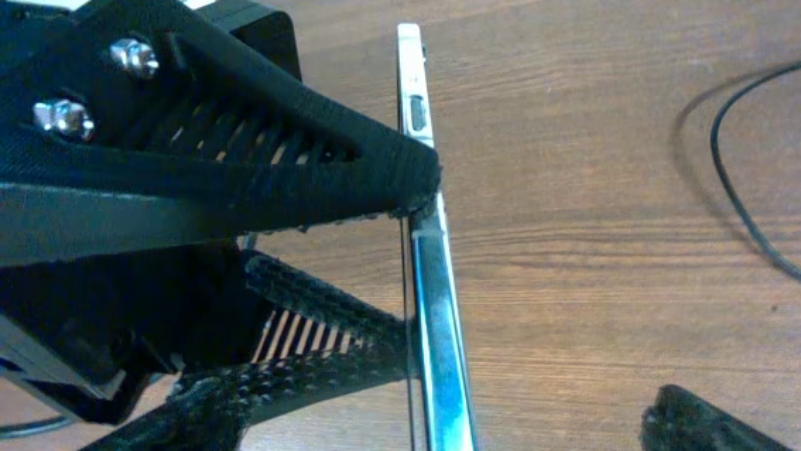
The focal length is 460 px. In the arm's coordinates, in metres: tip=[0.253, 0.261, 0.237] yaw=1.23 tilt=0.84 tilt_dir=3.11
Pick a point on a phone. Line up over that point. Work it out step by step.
Phone: at (431, 280)
Spot straight below the gripper: (565, 410)
Error right in the image ≈ 0.004 m
Error up in the image ≈ 0.021 m
Image right, in the arm's axes = (cos(yaw), sin(yaw)) = (cos(1.23), sin(1.23)) = (0.334, 0.942)
Image up, in the arm's axes = (-sin(yaw), cos(yaw)) = (-0.942, 0.334)
Move = error right * image right + error up * image up = 0.004 * (0.334, 0.942) + 0.021 * (-0.942, 0.334) = (-0.018, 0.011) m
New position = tip + move = (0.253, 0.261) + (-0.018, 0.011) = (0.235, 0.272) m
Distance to move = sqrt((-0.018)^2 + 0.011^2) = 0.021 m
Lined up to begin with (within 0.02 m)? 0.021 >= 0.02, so no
